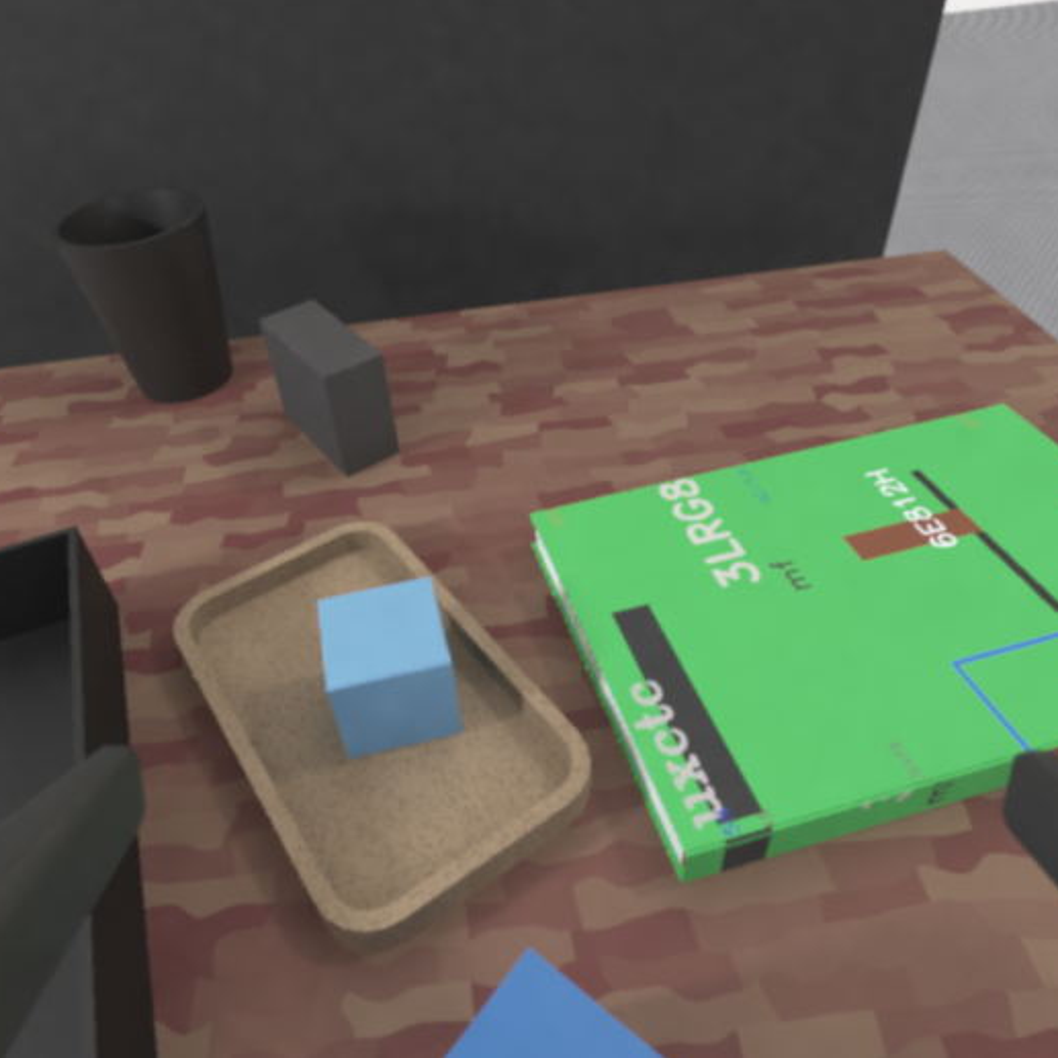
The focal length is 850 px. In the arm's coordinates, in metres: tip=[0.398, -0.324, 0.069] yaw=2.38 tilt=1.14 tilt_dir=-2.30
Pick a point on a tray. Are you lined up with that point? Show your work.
Tray: pixel (391, 805)
Where the gripper would land if lowered straight down: (575, 1050)
Error right in the picture ≈ -0.052 m
Error up in the picture ≈ 0.083 m
Picture right, in the arm's axes = (cos(yaw), sin(yaw)) = (cos(2.38), sin(2.38)) = (-0.724, 0.690)
Picture up, in the arm's axes = (-sin(yaw), cos(yaw)) = (-0.690, -0.724)
Move = error right × picture right + error up × picture up = -0.052 × (-0.724, 0.690) + 0.083 × (-0.690, -0.724) = (-0.020, -0.096) m
Goal = tip + move = (0.398, -0.324) + (-0.020, -0.096) = (0.378, -0.420) m
Length of the move = √((-0.020)² + (-0.096)²) = 0.098 m
Lined up (within 0.02 m)? 0.098 ≥ 0.02, so no
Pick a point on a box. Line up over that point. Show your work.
Box: pixel (332, 385)
Where the gripper would land if lowered straight down: (575, 1050)
Error right in the picture ≈ -0.087 m
Error up in the picture ≈ 0.255 m
Picture right, in the arm's axes = (cos(yaw), sin(yaw)) = (cos(2.38), sin(2.38)) = (-0.724, 0.690)
Picture up, in the arm's axes = (-sin(yaw), cos(yaw)) = (-0.690, -0.724)
Move = error right × picture right + error up × picture up = -0.087 × (-0.724, 0.690) + 0.255 × (-0.690, -0.724) = (-0.113, -0.245) m
Goal = tip + move = (0.398, -0.324) + (-0.113, -0.245) = (0.285, -0.569) m
Length of the move = √((-0.113)² + (-0.245)²) = 0.270 m
Lined up before the move (within 0.02 m)? 0.270 ≥ 0.02, so no
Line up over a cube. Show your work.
Cube: pixel (387, 668)
Where the gripper would land if lowered straight down: (575, 1050)
Error right in the picture ≈ -0.050 m
Error up in the picture ≈ 0.107 m
Picture right, in the arm's axes = (cos(yaw), sin(yaw)) = (cos(2.38), sin(2.38)) = (-0.724, 0.690)
Picture up, in the arm's axes = (-sin(yaw), cos(yaw)) = (-0.690, -0.724)
Move = error right × picture right + error up × picture up = -0.050 × (-0.724, 0.690) + 0.107 × (-0.690, -0.724) = (-0.038, -0.112) m
Goal = tip + move = (0.398, -0.324) + (-0.038, -0.112) = (0.360, -0.436) m
Length of the move = √((-0.038)² + (-0.112)²) = 0.118 m
Lined up before the move (within 0.02 m)? 0.118 ≥ 0.02, so no
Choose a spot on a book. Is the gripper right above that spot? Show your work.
Book: pixel (874, 631)
Where the gripper would land if lowered straight down: (575, 1050)
Error right in the picture ≈ 0.110 m
Error up in the picture ≈ 0.134 m
Picture right, in the arm's axes = (cos(yaw), sin(yaw)) = (cos(2.38), sin(2.38)) = (-0.724, 0.690)
Picture up, in the arm's axes = (-sin(yaw), cos(yaw)) = (-0.690, -0.724)
Move = error right × picture right + error up × picture up = 0.110 × (-0.724, 0.690) + 0.134 × (-0.690, -0.724) = (-0.172, -0.021) m
Goal = tip + move = (0.398, -0.324) + (-0.172, -0.021) = (0.226, -0.345) m
Length of the move = √((-0.172)² + (-0.021)²) = 0.173 m
Lined up (within 0.02 m)? 0.173 ≥ 0.02, so no
